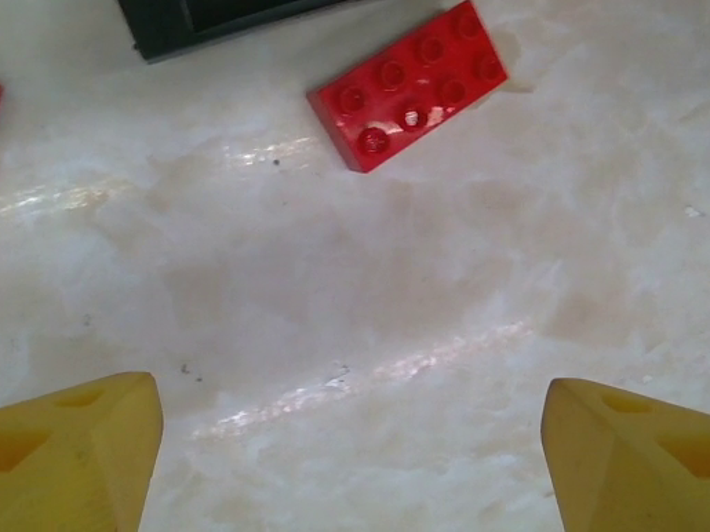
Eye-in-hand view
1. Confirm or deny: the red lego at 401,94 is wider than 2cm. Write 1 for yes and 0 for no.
1
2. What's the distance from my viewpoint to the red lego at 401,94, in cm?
Estimated at 18.2cm.
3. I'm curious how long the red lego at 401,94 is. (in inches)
around 2.6in
